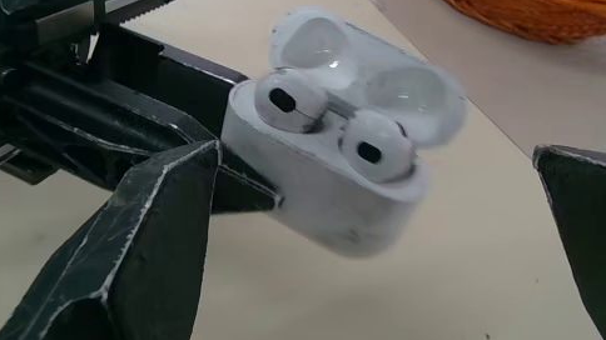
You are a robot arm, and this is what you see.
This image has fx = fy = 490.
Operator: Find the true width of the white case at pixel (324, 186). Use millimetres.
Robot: roughly 50 millimetres
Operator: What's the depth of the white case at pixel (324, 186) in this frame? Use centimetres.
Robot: roughly 11.3 centimetres
